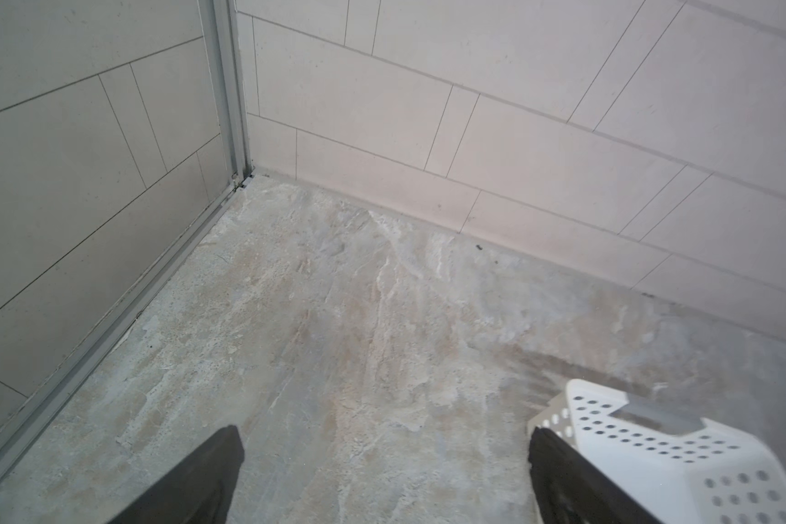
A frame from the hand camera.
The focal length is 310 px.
need the TCP aimed at the white perforated bin near <697, 471>, camera frame up or down? Down.
How far sideways must you move the gripper to be aligned with the white perforated bin near <697, 471> in centimeters? 34.5 centimetres to the right.
How far ahead of the fingertips is the white perforated bin near <697, 471>, measured along the gripper's pointing direction in centimeters? 13.9 centimetres.
